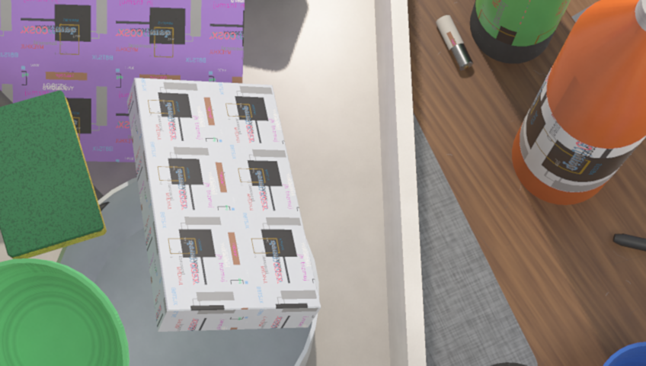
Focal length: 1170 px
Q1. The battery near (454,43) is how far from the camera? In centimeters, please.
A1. The depth is 104.4 centimetres.

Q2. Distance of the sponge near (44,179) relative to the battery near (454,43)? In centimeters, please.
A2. 39.1 centimetres

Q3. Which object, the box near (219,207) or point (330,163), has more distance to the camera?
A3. Point (330,163) is the farther one.

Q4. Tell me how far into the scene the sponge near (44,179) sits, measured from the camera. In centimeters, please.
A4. The depth is 85.7 centimetres.

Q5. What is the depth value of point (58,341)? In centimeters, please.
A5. Maybe 84.6 centimetres.

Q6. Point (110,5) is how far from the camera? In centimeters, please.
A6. About 92.9 centimetres.

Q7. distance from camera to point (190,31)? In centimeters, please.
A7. 93.9 centimetres.

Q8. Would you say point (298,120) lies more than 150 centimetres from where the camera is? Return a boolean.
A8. False

